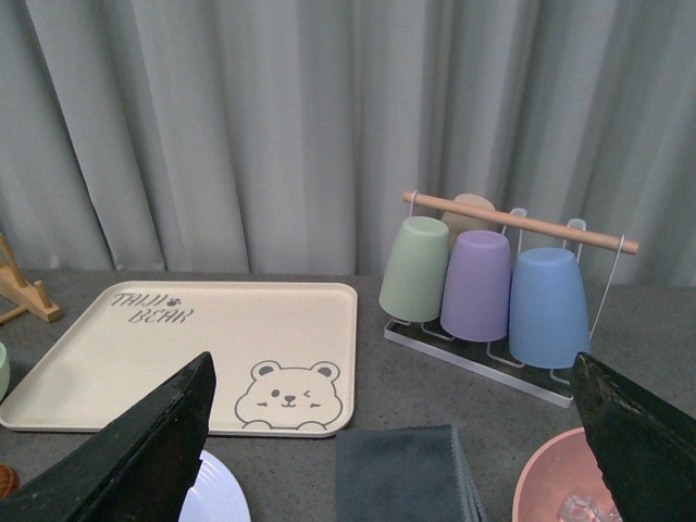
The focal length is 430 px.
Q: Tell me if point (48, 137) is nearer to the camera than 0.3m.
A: No.
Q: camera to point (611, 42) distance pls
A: 0.532m.
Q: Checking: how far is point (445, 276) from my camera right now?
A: 0.485m.
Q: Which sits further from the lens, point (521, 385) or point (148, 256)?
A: Point (148, 256).
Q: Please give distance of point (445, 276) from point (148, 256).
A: 0.494m.
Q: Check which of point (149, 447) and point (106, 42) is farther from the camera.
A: Point (106, 42).
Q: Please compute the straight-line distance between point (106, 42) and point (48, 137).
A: 0.164m.
